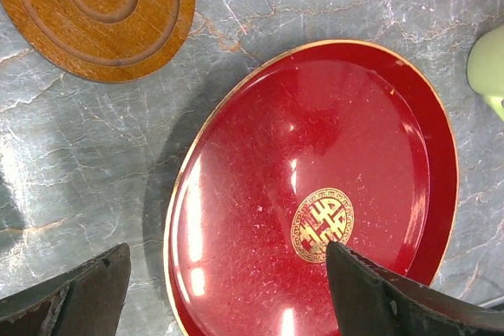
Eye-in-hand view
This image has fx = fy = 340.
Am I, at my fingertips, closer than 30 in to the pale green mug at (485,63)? Yes.
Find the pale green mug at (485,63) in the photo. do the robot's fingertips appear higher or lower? Lower.
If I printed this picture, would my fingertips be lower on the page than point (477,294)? No.
